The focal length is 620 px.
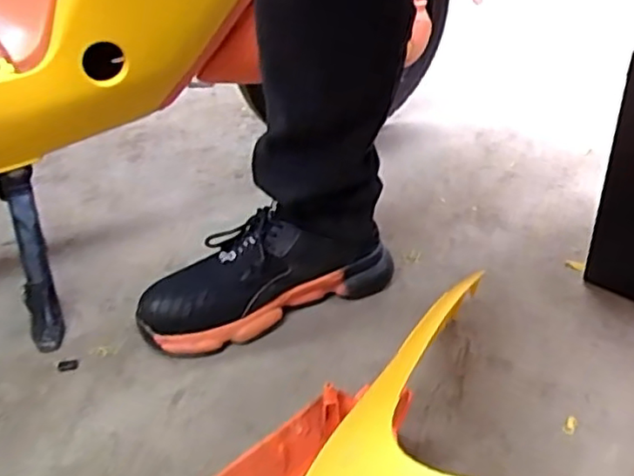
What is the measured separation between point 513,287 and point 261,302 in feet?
0.921

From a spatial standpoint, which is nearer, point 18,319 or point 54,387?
point 54,387

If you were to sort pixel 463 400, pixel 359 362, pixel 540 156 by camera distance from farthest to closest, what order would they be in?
pixel 540 156 > pixel 359 362 > pixel 463 400

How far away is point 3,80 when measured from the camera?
584 millimetres

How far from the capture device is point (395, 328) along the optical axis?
2.162ft

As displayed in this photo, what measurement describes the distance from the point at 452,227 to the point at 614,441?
0.358 meters

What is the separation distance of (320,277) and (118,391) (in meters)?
0.215

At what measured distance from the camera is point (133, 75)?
2.125 feet

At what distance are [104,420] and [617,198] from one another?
20.89 inches

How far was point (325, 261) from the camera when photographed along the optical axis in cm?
63.8

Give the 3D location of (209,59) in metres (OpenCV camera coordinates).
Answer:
(-0.122, -0.204, 0.723)

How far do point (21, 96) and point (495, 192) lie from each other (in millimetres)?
597

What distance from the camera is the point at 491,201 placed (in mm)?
851

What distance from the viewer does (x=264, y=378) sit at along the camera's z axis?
580 millimetres

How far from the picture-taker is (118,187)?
3.079 feet

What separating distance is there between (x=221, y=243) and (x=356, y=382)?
195 mm

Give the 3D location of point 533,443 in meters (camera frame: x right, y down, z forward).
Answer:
(0.179, 0.170, 0.507)

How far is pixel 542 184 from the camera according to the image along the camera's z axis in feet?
2.944

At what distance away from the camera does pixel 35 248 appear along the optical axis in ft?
2.178

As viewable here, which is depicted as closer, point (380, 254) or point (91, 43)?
point (91, 43)

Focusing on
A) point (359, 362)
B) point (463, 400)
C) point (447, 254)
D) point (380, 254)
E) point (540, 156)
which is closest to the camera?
point (463, 400)

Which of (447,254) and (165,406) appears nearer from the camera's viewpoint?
(165,406)

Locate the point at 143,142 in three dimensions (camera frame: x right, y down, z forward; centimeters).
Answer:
(-28.9, -16.1, 107.5)
